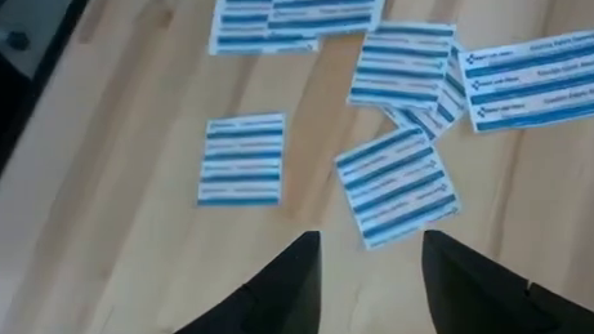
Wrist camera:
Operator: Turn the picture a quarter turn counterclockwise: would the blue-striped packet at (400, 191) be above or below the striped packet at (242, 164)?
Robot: above
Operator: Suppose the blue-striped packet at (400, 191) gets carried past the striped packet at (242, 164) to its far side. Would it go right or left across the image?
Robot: left
